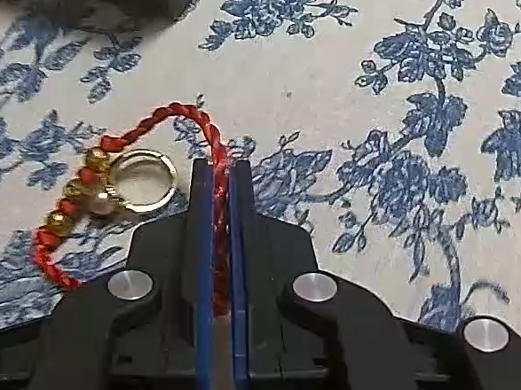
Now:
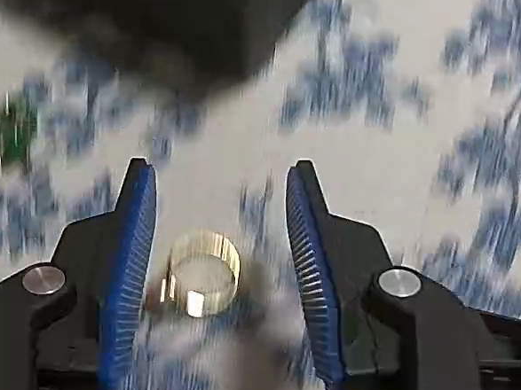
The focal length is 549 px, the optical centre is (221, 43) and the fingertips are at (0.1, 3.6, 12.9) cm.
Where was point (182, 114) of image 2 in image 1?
[118, 55]
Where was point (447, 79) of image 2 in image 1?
out of view
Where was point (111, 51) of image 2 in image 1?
[53, 13]
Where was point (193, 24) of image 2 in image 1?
out of view
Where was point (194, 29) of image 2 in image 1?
out of view
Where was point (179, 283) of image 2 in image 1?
[118, 198]
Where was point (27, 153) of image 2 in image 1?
out of view
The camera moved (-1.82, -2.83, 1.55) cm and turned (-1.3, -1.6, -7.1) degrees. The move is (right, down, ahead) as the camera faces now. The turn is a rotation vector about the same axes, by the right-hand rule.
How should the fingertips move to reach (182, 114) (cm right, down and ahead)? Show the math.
In image 1: (118, 55)
Lens distortion: small
Corrected for the turn = (118, 55) rotated by (1.3, 1.6, 7.1) degrees = (134, 31)
Shift in y = 31 - 114 = -83 px
Pixels from centre = 31 - 43 = -12 px
Depth = (focal length × move down - pixels from centre × move ahead) / shift = (549 × (-2.83) - (-12) × 1.55) / (-83) = (-1553.67 - (-18.6)) / (-83) = -1535.07 / (-83) = 18.5 cm
Right of the camera = (x - centre x) × depth / focal length = (182 - 221) × 18.5 / 549 = -1.3 cm
Down from the camera = (y - centre y) × depth / focal length = (114 - 43) × 18.5 / 549 = 2.4 cm
Offset = (right, down, depth) - fingertips = (-1.3, 2.4, 18.5) - (0.1, 3.6, 12.9) = (-1.4, -1.2, 5.6) cm
Would closing now pinch that exact spot? no
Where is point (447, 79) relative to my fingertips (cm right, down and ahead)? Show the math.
In image 1: out of view, so can't triangulate
Estimated depth ≈ 18.2 cm
Right of the camera ≈ 8.0 cm
Down from the camera ≈ 1.3 cm
Offset = (right, down, depth) - fingertips = (8.0, 1.3, 18.2) - (0.1, 3.6, 12.9) = (7.9, -2.3, 5.3) cm
Would closing now pinch that exact spot? no
